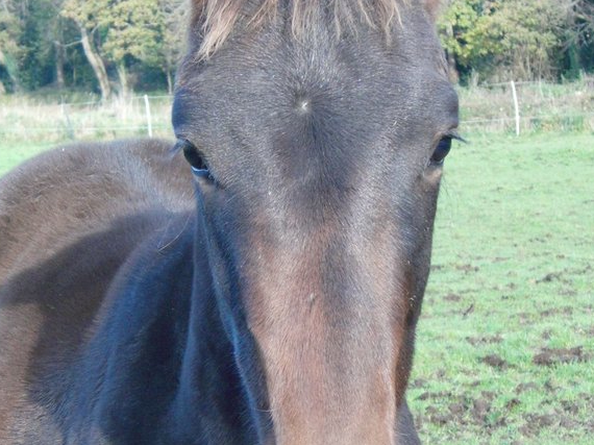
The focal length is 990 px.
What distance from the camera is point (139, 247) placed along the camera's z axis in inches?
132

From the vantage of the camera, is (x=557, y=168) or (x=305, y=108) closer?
(x=305, y=108)

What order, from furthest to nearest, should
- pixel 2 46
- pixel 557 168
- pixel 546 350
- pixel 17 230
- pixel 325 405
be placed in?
pixel 2 46 > pixel 557 168 > pixel 546 350 > pixel 17 230 > pixel 325 405

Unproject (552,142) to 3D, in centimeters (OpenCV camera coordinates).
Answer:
(392, -122, 1540)

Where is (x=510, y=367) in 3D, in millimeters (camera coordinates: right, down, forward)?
(1572, 1071, 7325)

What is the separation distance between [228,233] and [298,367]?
1.14 feet

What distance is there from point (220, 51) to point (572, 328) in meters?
6.70

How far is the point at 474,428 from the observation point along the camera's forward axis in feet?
20.6

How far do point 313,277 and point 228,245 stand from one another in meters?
0.27

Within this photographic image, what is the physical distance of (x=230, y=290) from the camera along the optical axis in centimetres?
194

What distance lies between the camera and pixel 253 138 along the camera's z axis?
1.81 m

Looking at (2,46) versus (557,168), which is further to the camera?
(2,46)

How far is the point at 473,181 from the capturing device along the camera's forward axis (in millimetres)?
13662

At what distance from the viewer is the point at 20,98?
20.5 meters

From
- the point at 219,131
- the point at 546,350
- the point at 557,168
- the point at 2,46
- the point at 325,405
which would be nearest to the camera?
the point at 325,405

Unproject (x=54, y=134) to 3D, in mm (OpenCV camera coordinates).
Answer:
(-4535, -1635, 18491)

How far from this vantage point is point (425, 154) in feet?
6.12

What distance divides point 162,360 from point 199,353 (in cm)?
30

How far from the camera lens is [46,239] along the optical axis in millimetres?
4037

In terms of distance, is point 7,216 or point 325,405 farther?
point 7,216

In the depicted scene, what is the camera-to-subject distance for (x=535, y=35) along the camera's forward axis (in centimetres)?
1520

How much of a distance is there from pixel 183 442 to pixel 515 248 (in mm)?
8791

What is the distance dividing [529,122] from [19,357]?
13899 mm
